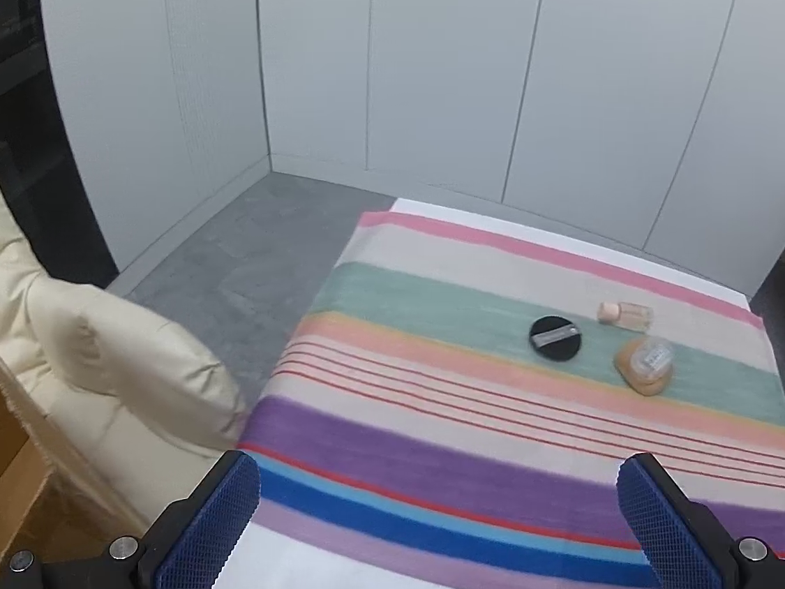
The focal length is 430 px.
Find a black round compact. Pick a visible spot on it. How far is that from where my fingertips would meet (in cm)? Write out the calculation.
Where the fingertips would meet: at (435, 445), depth: about 13.1 cm
Black round compact: at (553, 336), depth: about 41.5 cm
Forward = object depth - fingertip depth = 41.5 - 13.1 = 28.4 cm
Right of the fingertips: about 11.7 cm
Down from the fingertips: about -3.3 cm
Straight-line distance = sqrt(forward^2 + right^2 + down^2) = sqrt(28.4^2 + 11.7^2 + (-3.3)^2) = 30.9 cm
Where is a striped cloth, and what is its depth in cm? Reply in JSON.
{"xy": [410, 433], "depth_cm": 34.9}
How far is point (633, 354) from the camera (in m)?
0.394
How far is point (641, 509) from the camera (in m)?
0.090
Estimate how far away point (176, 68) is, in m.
0.861
